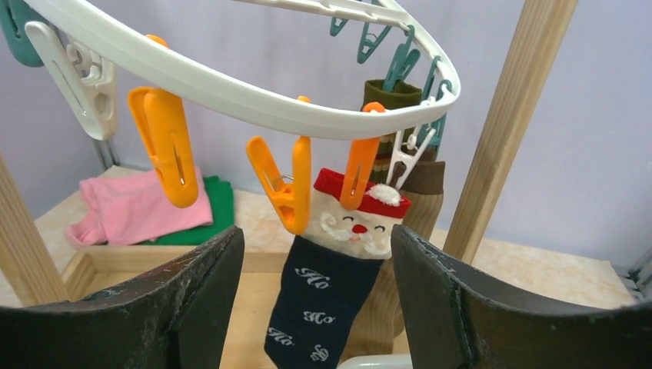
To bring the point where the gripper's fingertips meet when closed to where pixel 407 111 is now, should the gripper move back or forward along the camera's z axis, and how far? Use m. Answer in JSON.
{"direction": "forward", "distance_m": 0.045}

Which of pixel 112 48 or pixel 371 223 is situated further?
pixel 371 223

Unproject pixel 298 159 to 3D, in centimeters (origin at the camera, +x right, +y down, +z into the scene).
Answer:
(-1.3, -1.3, 16.0)

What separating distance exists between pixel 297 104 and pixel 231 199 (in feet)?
1.931

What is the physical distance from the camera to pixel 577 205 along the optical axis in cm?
61.9

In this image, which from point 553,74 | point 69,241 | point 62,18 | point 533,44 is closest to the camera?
point 62,18

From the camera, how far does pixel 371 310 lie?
13.97 inches

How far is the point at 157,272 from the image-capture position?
9.0 centimetres

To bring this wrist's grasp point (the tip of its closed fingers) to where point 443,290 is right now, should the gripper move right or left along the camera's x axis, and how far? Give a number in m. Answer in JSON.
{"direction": "right", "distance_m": 0.035}

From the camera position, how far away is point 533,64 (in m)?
0.288

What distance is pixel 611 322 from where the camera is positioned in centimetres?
4.0

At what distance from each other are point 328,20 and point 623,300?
27.84 inches

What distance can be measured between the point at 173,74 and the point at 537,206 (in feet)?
2.295

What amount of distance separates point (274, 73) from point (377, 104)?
0.490m

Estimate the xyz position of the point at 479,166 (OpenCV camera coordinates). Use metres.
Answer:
(0.171, -0.023, 0.370)

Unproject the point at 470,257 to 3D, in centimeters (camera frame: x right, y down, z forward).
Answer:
(17.7, 8.7, 40.4)

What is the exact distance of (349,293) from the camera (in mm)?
277

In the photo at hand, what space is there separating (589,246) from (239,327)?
681 millimetres

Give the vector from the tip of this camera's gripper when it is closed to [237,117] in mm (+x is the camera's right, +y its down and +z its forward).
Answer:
(-32, -49, -14)

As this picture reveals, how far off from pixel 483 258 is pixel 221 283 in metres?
0.633

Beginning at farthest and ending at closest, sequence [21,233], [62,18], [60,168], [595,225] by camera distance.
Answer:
[60,168] → [595,225] → [21,233] → [62,18]

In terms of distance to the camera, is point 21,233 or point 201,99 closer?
point 201,99

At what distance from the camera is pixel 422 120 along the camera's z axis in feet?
0.700

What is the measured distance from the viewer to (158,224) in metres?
0.592

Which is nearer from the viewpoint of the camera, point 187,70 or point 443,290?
point 443,290

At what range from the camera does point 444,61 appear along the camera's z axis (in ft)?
1.027

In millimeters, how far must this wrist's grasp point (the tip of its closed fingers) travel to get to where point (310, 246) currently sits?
106
